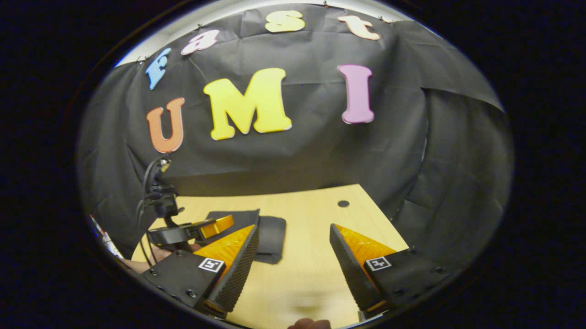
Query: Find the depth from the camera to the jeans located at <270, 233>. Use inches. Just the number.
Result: 18.0
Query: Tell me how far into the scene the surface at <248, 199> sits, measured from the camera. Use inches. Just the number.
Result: 28.0
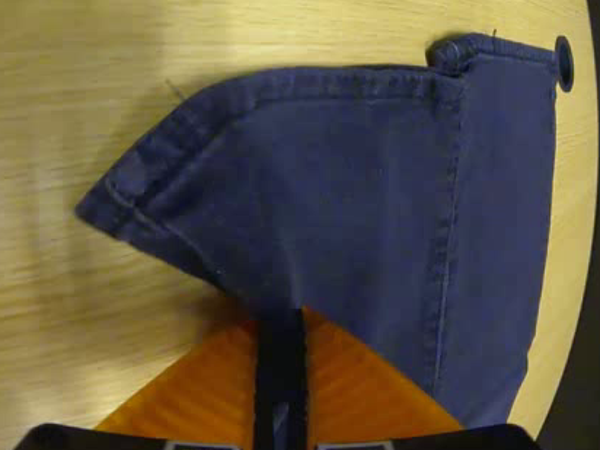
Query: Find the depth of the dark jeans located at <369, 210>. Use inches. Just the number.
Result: 7.7
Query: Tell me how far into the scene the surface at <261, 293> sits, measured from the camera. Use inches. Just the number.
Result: 6.6
